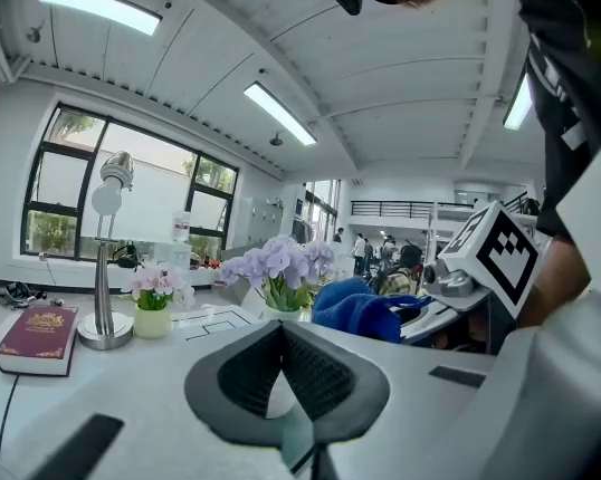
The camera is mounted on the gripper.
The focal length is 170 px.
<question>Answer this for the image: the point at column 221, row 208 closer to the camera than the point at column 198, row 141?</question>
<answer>No</answer>
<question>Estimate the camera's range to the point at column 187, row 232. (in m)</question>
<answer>About 2.17 m.</answer>
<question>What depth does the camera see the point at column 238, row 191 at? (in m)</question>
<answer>The camera is 3.28 m from the point at column 238, row 191.</answer>
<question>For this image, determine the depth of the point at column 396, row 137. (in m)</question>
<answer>Around 2.26 m.</answer>
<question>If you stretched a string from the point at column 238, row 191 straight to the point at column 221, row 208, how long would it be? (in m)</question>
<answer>About 0.50 m apart.</answer>
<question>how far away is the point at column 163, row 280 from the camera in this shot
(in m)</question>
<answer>Somewhere near 0.34 m.</answer>
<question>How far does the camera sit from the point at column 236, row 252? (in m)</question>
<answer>Approximately 2.57 m.</answer>
